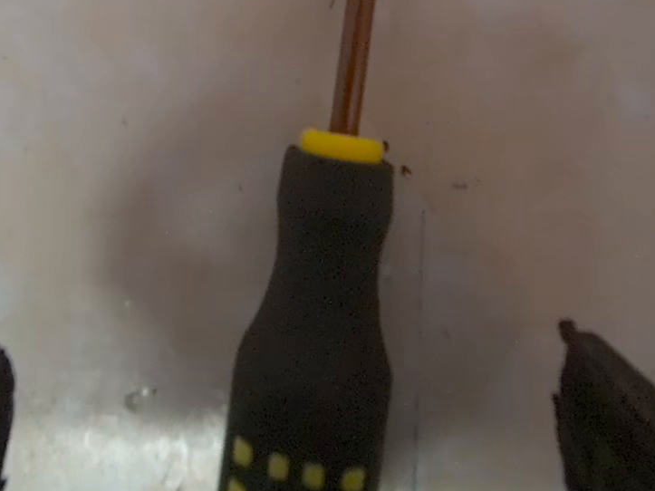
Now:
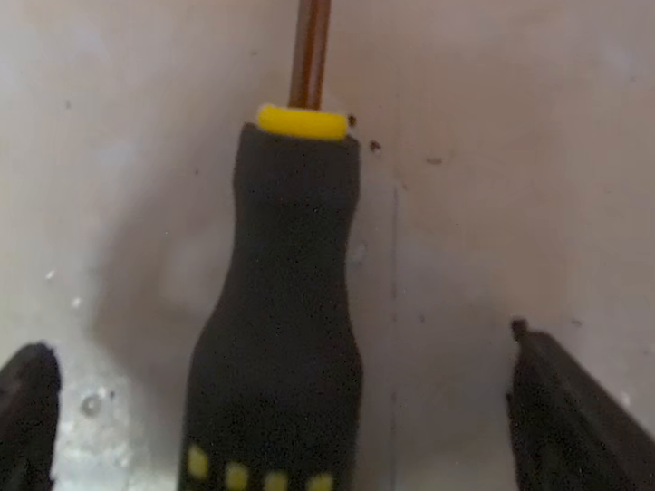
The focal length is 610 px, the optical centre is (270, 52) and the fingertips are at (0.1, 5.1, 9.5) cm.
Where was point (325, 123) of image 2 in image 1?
[363, 148]
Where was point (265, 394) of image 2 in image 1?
[304, 393]
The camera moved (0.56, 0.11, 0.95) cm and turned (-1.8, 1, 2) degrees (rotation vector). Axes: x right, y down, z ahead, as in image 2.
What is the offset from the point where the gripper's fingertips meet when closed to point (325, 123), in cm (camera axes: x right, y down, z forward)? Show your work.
Same point in image 1: (363, 148)
Lens distortion: small
With the camera's turn undone = (363, 148) rotated by (1.8, -1, -2) degrees = (355, 125)
Disparity in x = 355 − 325 = 30 px
Pixels from centre = 355 − 270 = 85 px
Depth = (focal length × move right − pixels from centre × move ahead) ÷ disparity = (610 × 0.56 − 85 × 0.95) ÷ 30 = (341.6 − 80.75) ÷ 30 = 260.85 ÷ 30 = 8.7 cm
Right of the camera = (x − centre x) × depth ÷ focal length = (325 − 270) × 8.7 ÷ 610 = 0.8 cm
Down from the camera = (y − centre y) × depth ÷ focal length = (123 − 52) × 8.7 ÷ 610 = 1.0 cm
From the fingertips = (right, down, depth) − fingertips = (0.8, 1.0, 8.7) − (0.1, 5.1, 9.5) = (0.7, -4.1, -0.8) cm
Between the fingers? no
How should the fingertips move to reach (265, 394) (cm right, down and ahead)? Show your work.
Same point in image 1: (304, 393)
Lens distortion: small
With the camera's turn undone = (304, 393) rotated by (1.8, -1, -2) degrees = (304, 367)
Disparity in x = 304 − 265 = 39 px
Pixels from centre = 304 − 270 = 34 px
Depth = (focal length × move right − pixels from centre × move ahead) ÷ disparity = (610 × 0.56 − 34 × 0.95) ÷ 39 = (341.6 − 32.3) ÷ 39 = 309.3 ÷ 39 = 7.9 cm
Right of the camera ≈ -0.1 cm
Down from the camera ≈ 4.2 cm
From the fingertips = (right, down, depth) − fingertips = (-0.1, 4.2, 7.9) − (0.1, 5.1, 9.5) = (-0.2, -0.9, -1.6) cm
Between the fingers? maybe
